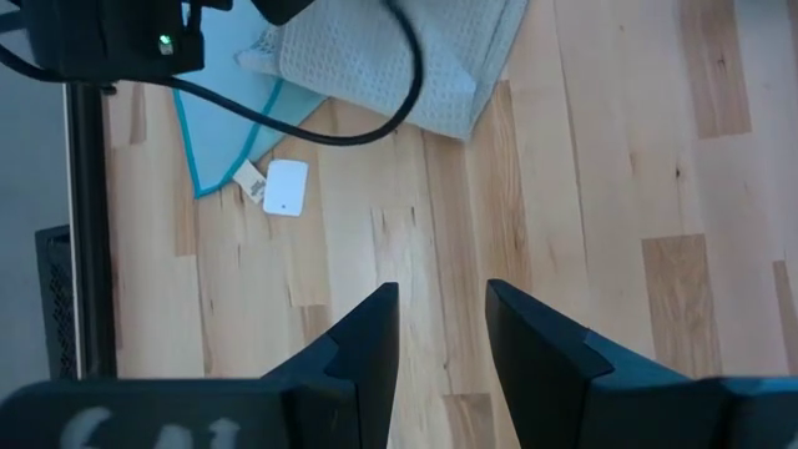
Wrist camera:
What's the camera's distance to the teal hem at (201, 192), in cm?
38.4 cm
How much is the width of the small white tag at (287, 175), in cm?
3.7 cm
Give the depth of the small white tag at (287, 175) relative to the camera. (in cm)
37.1 cm
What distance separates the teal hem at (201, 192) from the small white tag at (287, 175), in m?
0.088 m
